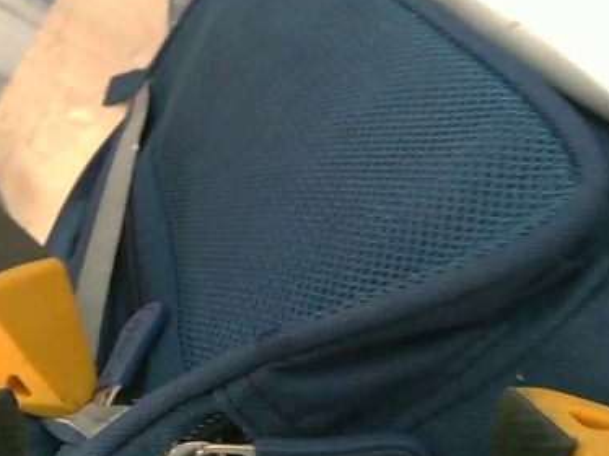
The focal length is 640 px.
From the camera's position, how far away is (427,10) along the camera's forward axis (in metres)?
0.156

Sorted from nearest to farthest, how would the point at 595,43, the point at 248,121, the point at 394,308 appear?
1. the point at 394,308
2. the point at 595,43
3. the point at 248,121

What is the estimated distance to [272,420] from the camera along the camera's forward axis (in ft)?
0.390

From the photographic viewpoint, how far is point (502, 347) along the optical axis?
0.393 feet

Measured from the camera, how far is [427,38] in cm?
15.1

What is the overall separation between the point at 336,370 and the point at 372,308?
0.044 feet

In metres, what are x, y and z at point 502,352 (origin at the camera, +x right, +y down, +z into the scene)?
(0.035, 0.022, 0.120)

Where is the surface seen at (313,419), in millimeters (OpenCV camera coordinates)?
(1, 35, 120)

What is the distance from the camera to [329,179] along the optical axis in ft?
0.496

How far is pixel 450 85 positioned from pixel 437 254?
0.041 metres

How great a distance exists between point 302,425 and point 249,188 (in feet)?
0.236

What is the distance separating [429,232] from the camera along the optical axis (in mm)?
126

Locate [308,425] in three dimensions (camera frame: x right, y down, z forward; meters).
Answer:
(0.000, 0.036, 0.120)

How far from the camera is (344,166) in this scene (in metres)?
0.150

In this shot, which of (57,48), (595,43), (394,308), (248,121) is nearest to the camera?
(394,308)

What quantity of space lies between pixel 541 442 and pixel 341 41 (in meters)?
0.119

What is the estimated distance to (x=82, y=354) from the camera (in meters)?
0.154

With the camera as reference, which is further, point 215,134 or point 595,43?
point 215,134

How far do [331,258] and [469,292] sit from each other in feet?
0.110

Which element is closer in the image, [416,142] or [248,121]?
[416,142]

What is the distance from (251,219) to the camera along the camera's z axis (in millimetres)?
165
